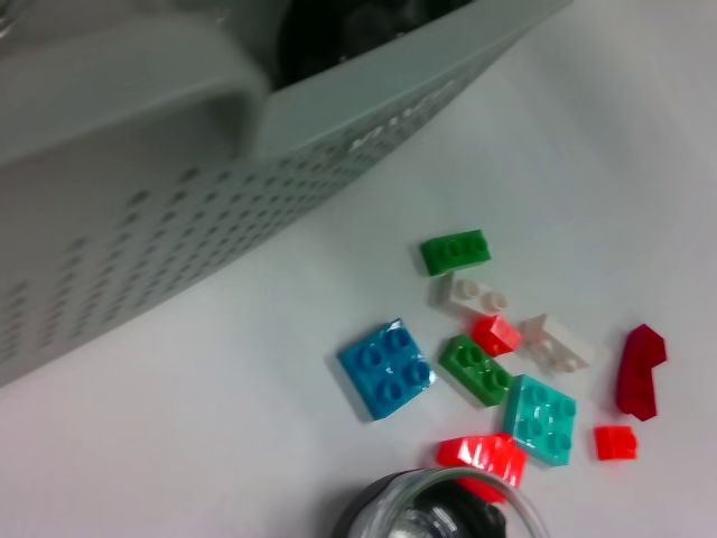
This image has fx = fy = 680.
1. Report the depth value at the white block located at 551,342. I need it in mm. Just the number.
318
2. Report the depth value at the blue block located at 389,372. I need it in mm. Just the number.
275
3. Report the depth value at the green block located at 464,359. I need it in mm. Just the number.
293
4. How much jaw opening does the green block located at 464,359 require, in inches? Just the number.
0.7
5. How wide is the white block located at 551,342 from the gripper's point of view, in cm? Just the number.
1.8
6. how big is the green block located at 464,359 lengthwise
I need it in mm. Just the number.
33
